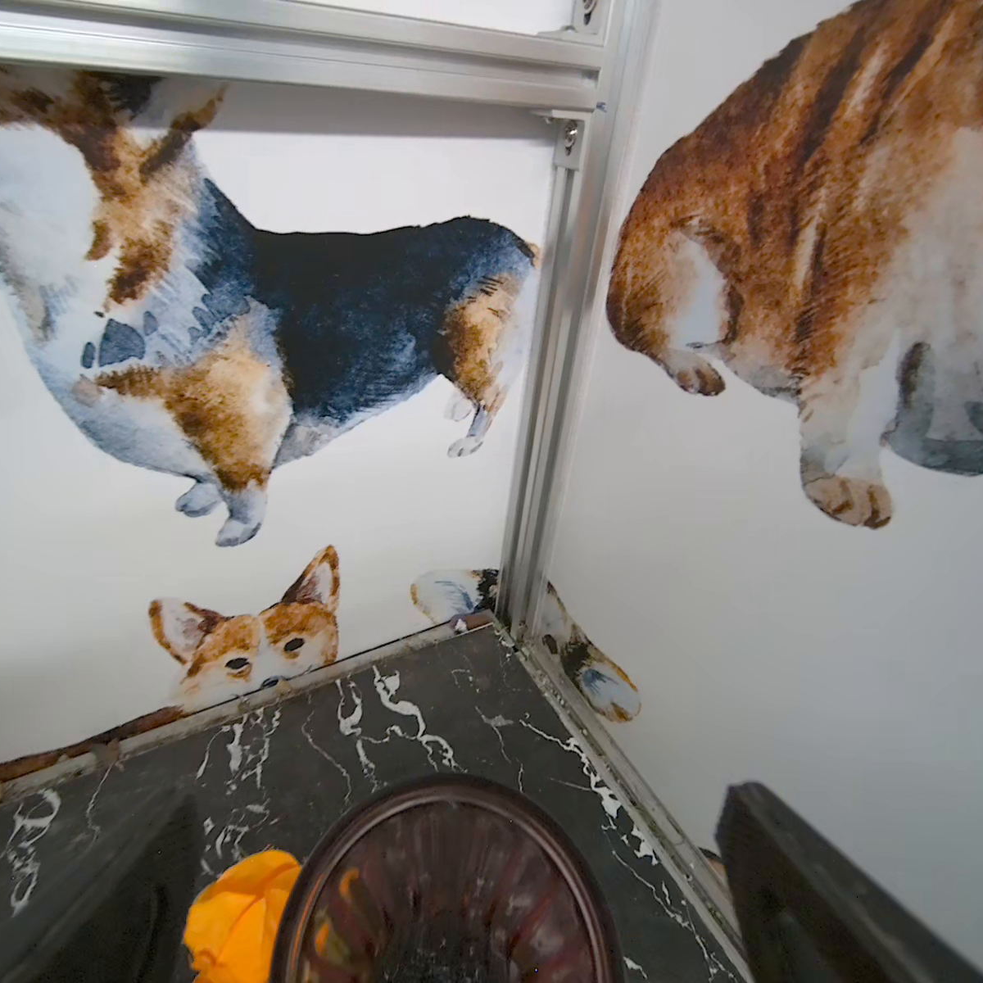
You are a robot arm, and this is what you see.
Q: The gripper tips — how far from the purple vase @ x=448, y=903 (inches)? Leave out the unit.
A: 5.1
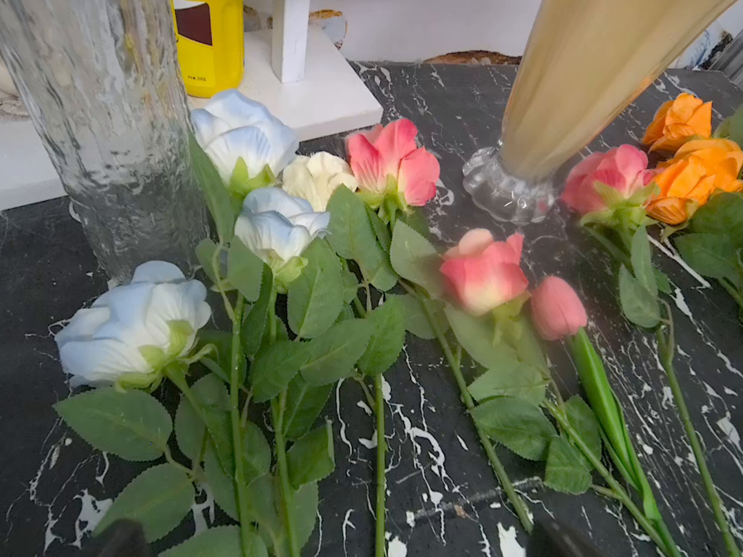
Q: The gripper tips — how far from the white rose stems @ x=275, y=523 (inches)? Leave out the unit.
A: 6.1
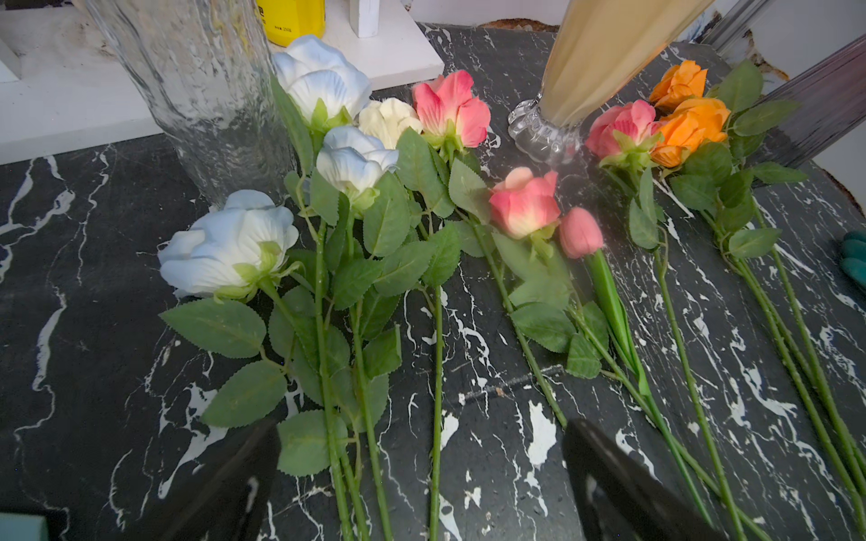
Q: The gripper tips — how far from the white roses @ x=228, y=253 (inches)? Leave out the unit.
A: 6.7
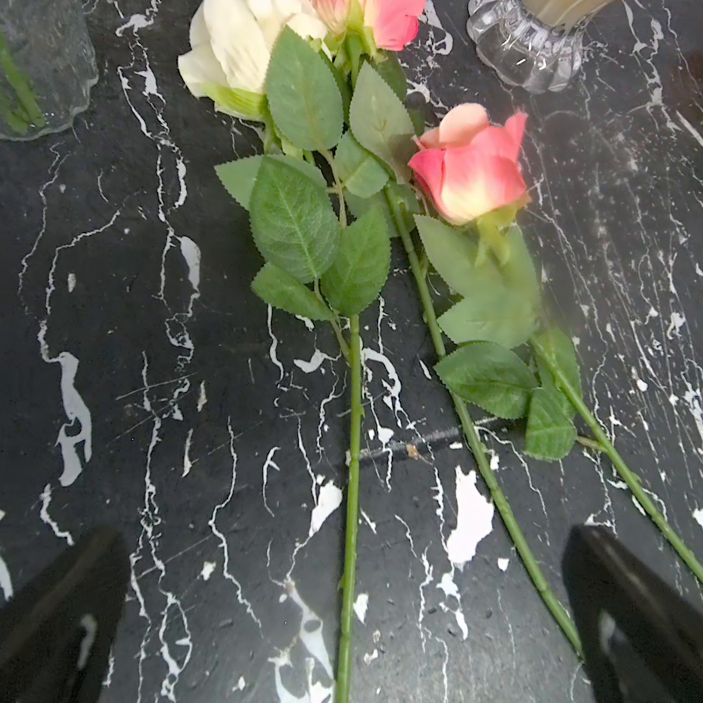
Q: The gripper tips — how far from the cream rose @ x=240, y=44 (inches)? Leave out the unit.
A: 8.7
